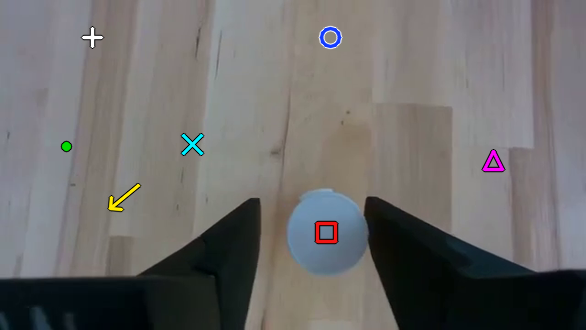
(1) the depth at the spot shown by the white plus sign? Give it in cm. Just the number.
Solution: 16.5
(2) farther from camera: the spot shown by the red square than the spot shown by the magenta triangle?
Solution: no
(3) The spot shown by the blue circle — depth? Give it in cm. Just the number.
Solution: 16.3
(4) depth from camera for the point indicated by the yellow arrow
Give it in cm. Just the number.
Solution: 15.5
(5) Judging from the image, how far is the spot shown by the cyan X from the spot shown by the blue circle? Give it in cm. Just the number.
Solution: 9.5
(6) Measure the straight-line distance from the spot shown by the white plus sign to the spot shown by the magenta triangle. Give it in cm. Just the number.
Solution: 22.8
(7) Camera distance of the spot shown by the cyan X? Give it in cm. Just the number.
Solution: 15.8
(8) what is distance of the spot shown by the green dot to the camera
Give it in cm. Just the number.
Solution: 15.9
